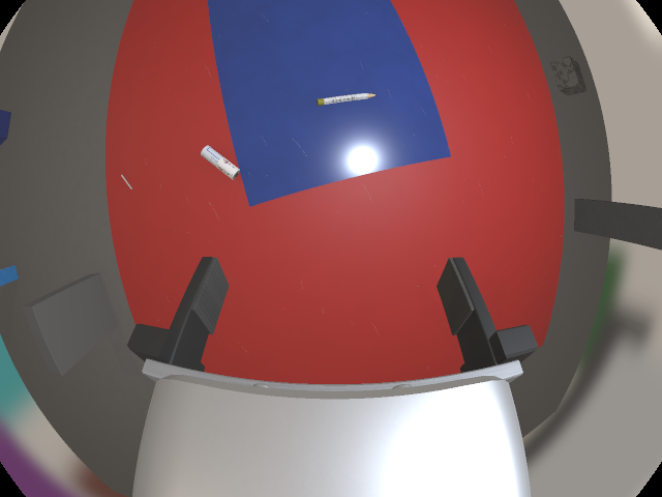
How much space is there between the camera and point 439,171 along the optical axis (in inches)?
15.04

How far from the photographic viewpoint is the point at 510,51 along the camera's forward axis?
0.36 metres

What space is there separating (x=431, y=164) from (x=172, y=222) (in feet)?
1.43

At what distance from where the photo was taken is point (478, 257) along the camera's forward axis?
428 millimetres

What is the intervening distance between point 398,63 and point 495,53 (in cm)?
30.6

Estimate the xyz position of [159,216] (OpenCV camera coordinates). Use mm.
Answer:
(-273, -50, 322)

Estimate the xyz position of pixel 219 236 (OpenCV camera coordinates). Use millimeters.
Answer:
(-169, -18, 346)

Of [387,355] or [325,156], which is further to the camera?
[387,355]

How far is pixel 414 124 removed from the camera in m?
0.36

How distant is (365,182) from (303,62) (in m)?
0.23

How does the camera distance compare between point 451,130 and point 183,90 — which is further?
point 451,130

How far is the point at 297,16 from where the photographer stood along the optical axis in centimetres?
28.9

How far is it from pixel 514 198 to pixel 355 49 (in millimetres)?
437

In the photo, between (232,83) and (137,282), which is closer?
(232,83)

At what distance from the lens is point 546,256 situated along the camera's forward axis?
0.47 m

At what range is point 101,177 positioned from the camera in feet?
3.31

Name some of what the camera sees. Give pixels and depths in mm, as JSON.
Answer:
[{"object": "pencil", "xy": [344, 98], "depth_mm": 325}, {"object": "battery", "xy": [220, 162], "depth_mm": 308}]

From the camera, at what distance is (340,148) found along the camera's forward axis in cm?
34.9
